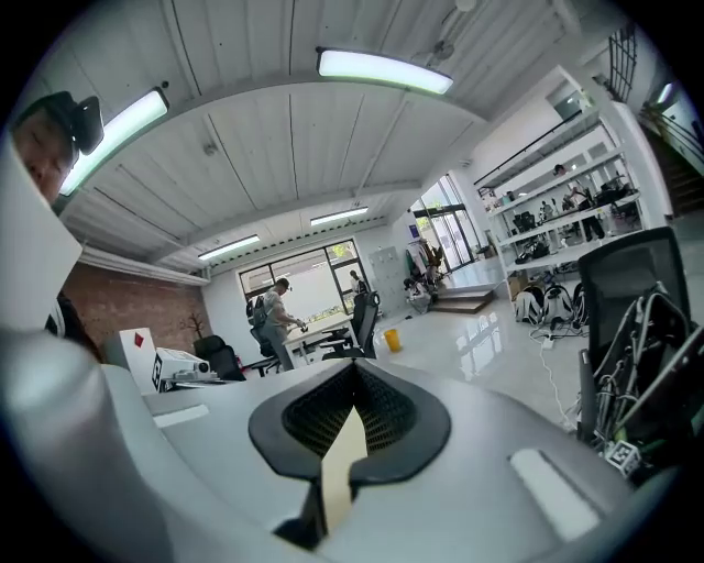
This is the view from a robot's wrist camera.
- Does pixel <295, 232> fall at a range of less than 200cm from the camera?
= no
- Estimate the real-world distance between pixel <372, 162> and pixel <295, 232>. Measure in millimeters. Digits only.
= 2549
